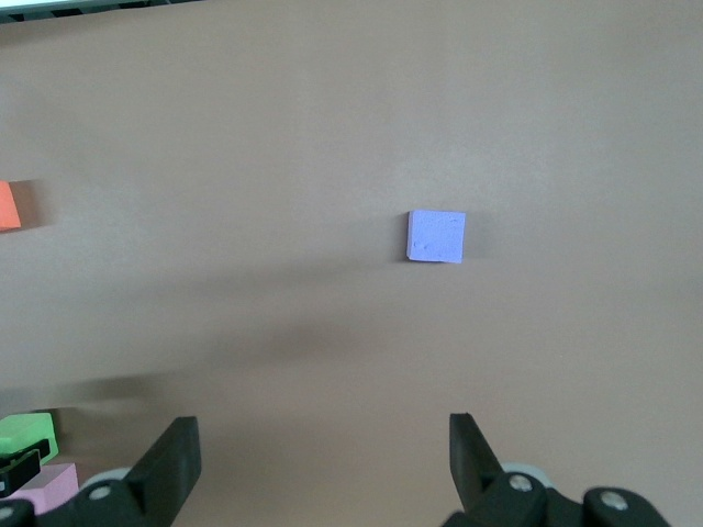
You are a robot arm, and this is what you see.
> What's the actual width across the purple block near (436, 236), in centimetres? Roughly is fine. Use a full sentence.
In reality, the purple block near (436, 236) is 6 cm wide.
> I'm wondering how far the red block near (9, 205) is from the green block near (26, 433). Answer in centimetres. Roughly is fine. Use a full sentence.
The vector from the green block near (26, 433) to the red block near (9, 205) has a length of 30 cm.
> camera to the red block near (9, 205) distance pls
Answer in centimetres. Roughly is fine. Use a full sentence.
Relative to the camera, the red block near (9, 205) sits at a depth of 55 cm.
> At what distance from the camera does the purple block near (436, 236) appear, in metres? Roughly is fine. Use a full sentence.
The purple block near (436, 236) appears at a camera distance of 0.49 m.
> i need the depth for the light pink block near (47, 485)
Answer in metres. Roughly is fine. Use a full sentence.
The range from the camera to the light pink block near (47, 485) is 0.50 m.
